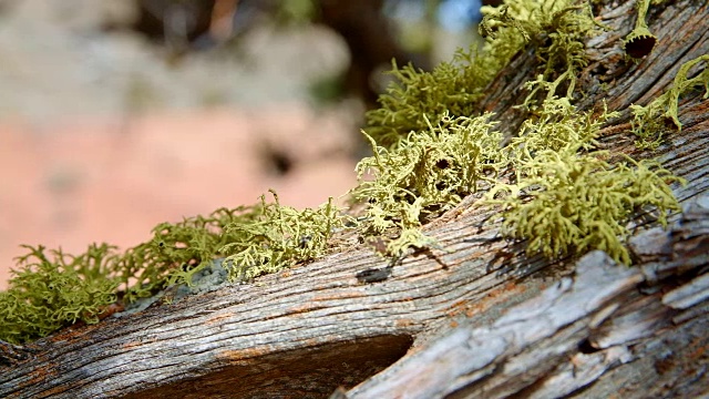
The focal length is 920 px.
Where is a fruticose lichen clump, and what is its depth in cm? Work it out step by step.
Location: (581, 202)
Opposite edges: (490, 202), (671, 193)
Apparent span = sqrt((671 - 490)^2 + (202 - 193)^2) = 181 px
True span: about 4.6 cm
Depth = focal length * true span / apparent span = 920 * 4.6 / 181 = 23.4 cm
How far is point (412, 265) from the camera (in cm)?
24.6
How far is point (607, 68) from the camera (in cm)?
27.8
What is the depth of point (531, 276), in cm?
23.2
